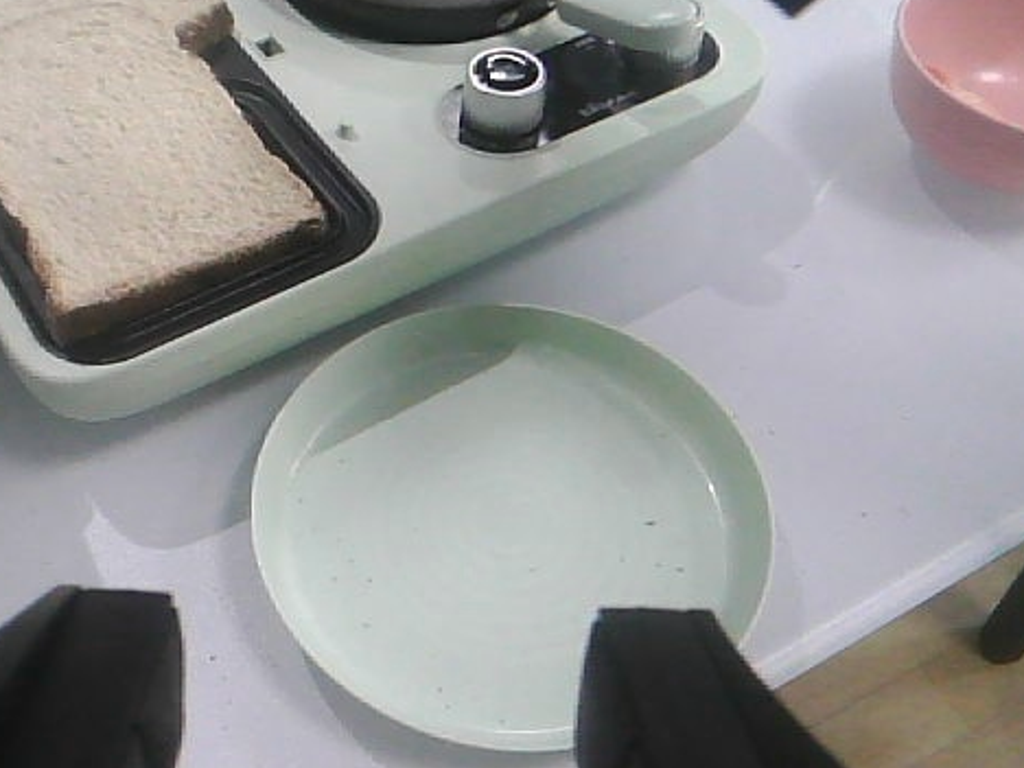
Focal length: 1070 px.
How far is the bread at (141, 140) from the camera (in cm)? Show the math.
True span ≈ 9.8 cm
Edge pixels: (4, 205), (230, 99)
Span in the image = √((230 − 4)² + (205 − 99)²) = 250 px
Distance = focal length × true span ÷ span in the image = 1070 × 9.8 ÷ 250 = 41.9 cm
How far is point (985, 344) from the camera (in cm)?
45.4
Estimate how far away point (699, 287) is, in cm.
47.4
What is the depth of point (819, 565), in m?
0.393
